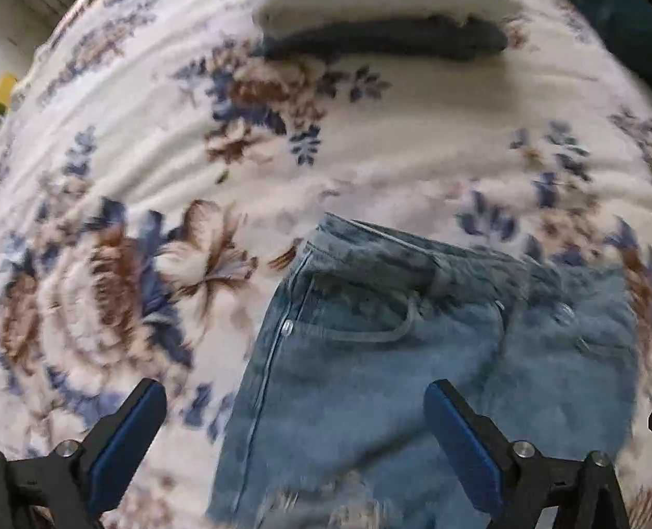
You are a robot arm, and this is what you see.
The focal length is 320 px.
### Which is nearer to us in this shot, the surface at x=486, y=294 or the surface at x=275, y=105?
the surface at x=486, y=294

### Let me know the depth of the surface at x=526, y=379.
25.8 cm

### Check: the surface at x=268, y=481 nearer than 60 cm to camera?
yes

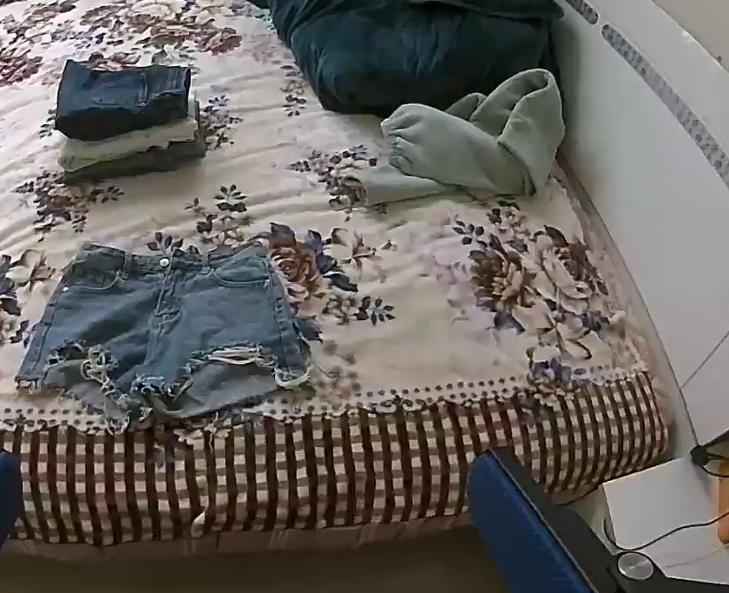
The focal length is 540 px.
### Which is nearer to us in this shot, the surface at x=1, y=582 or the surface at x=16, y=36?
the surface at x=1, y=582

### Let me know the depth of the surface at x=325, y=295.
97.0 cm

### Check: the surface at x=51, y=543 nearer than 50 cm to camera?
no

